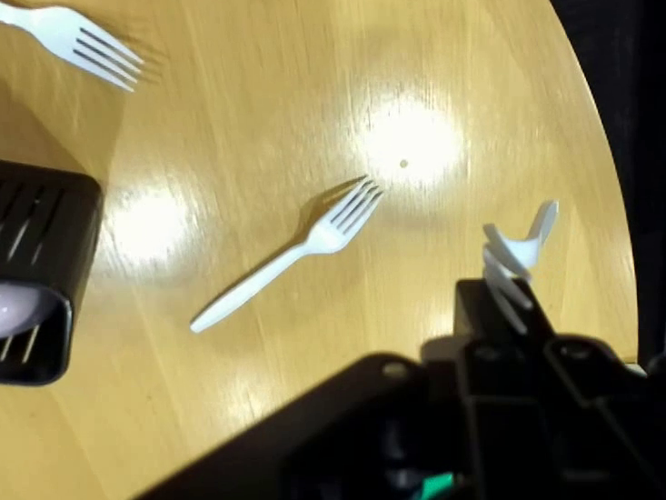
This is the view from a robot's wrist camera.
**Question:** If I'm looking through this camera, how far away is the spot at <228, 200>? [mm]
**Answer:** Approximately 403 millimeters.

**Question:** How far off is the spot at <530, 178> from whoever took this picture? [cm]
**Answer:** Looks like 42.7 centimeters.

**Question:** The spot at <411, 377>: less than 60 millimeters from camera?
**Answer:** no

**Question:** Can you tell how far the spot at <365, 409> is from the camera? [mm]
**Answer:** Close to 108 millimeters.

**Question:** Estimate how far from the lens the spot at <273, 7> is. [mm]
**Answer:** Around 343 millimeters.

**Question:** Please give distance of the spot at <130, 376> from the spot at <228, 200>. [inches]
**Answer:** About 6.3 inches.

